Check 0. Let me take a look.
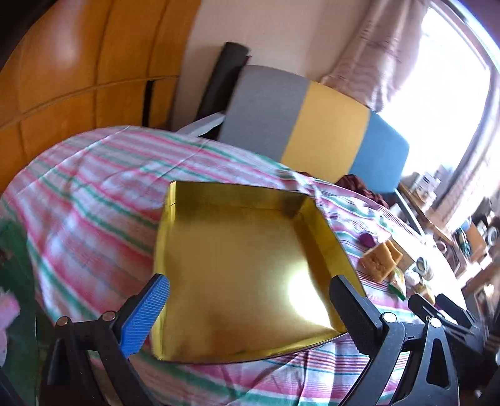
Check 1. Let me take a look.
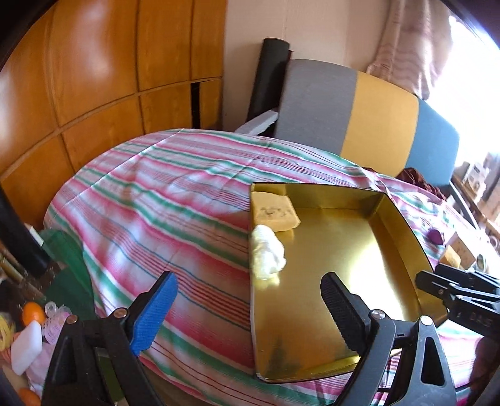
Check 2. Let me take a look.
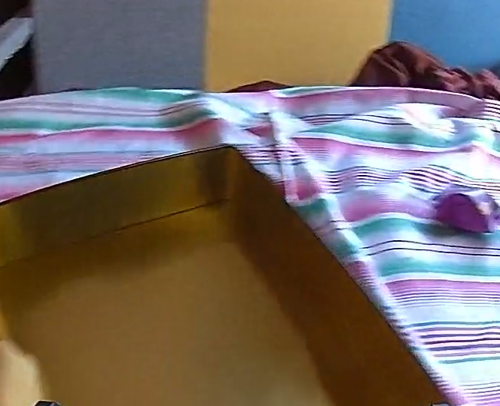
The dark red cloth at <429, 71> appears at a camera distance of 70.9 cm.
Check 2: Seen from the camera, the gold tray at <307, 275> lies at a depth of 28.6 cm.
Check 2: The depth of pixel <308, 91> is 60.8 cm.
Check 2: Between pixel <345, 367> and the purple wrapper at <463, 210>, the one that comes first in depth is pixel <345, 367>.
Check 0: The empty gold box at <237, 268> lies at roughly 27.4 cm from the camera.
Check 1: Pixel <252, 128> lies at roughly 69.2 cm from the camera.
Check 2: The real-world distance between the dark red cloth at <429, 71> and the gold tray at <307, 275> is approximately 56.0 cm.
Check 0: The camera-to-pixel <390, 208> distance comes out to 126.9 cm.
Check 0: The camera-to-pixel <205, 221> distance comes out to 32.3 cm.
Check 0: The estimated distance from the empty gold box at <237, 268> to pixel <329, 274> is 16.5 cm.
